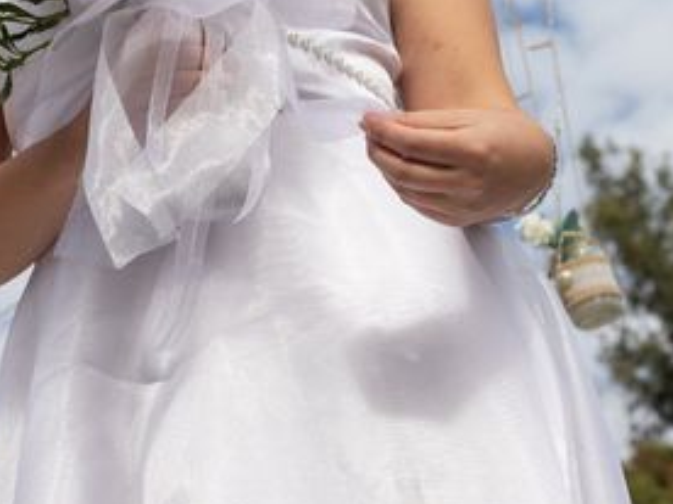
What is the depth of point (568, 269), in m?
4.188
